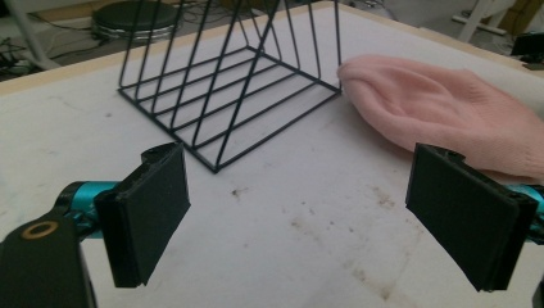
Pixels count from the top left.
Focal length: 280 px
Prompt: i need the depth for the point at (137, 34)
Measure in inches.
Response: 38.9in

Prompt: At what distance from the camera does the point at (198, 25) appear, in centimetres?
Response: 210.5cm

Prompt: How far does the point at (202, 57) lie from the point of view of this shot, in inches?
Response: 14.5in

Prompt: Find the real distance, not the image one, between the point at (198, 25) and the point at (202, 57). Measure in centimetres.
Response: 199.1cm

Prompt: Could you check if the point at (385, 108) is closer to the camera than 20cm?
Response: no

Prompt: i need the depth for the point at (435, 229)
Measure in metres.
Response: 0.088m

